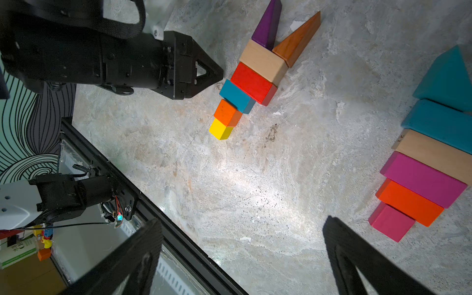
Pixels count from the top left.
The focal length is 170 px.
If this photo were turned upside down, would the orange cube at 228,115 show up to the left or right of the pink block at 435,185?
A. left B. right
B
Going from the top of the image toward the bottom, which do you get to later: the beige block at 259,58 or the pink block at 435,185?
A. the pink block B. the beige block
A
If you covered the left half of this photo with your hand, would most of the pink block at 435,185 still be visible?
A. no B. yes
B
